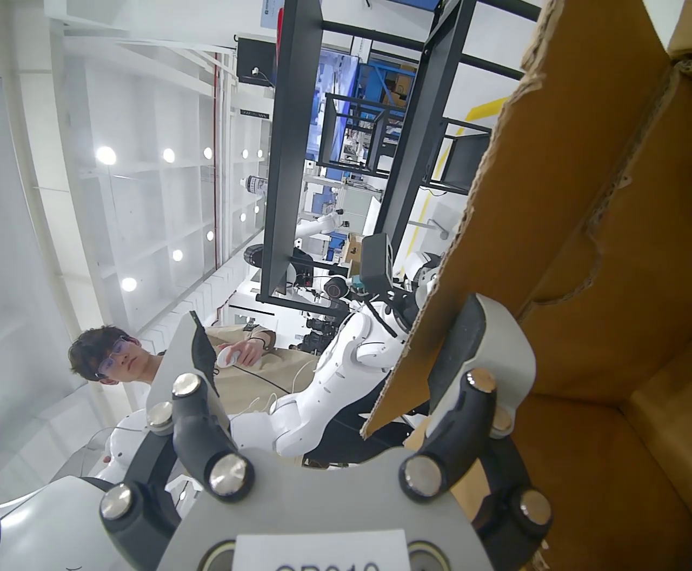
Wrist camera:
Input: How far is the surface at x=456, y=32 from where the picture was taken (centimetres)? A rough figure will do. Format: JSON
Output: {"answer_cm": 46}
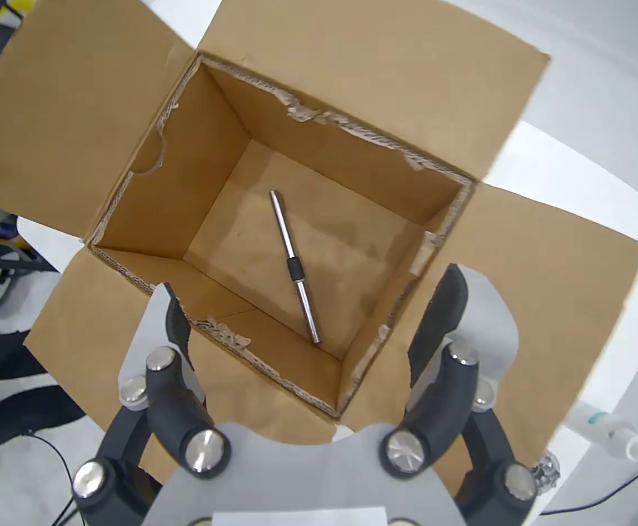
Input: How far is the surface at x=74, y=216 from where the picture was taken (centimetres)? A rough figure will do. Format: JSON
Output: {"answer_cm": 27}
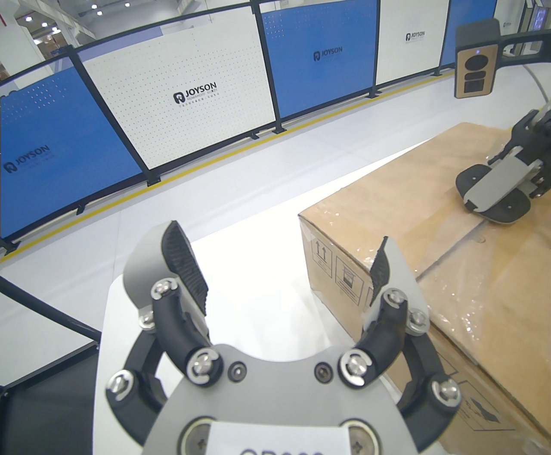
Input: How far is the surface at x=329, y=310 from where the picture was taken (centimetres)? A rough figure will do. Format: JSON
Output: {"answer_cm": 29}
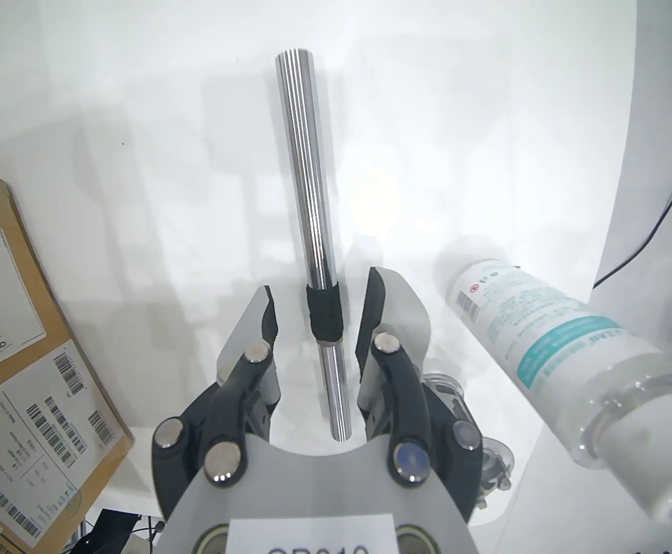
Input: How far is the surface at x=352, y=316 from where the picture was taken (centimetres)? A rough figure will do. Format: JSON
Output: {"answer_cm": 16}
